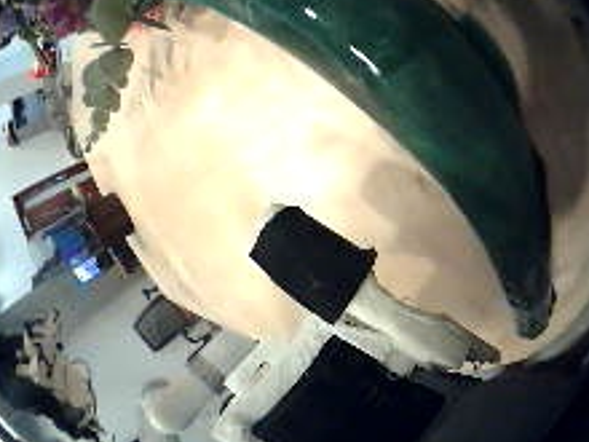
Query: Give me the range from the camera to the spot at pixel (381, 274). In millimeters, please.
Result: 124 millimeters.
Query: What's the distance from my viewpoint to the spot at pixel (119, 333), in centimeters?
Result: 170.3 centimeters.
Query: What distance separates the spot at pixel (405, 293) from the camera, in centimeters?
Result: 12.3 centimeters.
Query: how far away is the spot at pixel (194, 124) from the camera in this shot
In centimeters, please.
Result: 12.9 centimeters.
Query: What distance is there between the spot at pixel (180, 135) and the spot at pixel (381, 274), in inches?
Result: 7.2 inches.
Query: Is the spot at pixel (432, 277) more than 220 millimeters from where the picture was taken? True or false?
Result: False.
